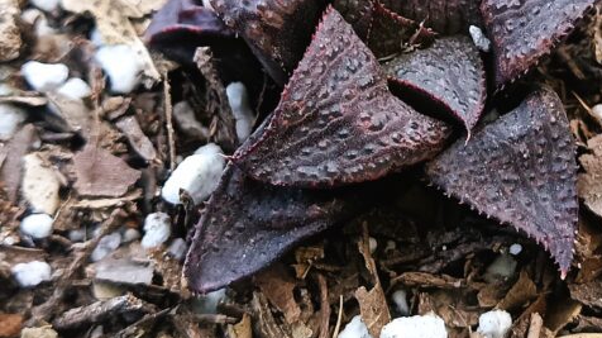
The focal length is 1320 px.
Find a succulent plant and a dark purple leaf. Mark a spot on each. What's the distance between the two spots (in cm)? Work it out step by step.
Succulent plant: at (387, 41), depth ≈ 12.8 cm
Dark purple leaf: at (339, 119), depth ≈ 11.8 cm
Offset in the image plane ≈ 0.8 cm
Depth offset = 12.8 − 11.8 = 1.0 cm
Straight-line distance = √(offset in the image plane² + depth offset²) = √(0.8² + 1.0²) = 1.3 cm
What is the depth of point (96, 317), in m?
0.12
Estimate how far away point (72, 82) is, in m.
0.14
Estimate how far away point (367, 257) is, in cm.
13.0
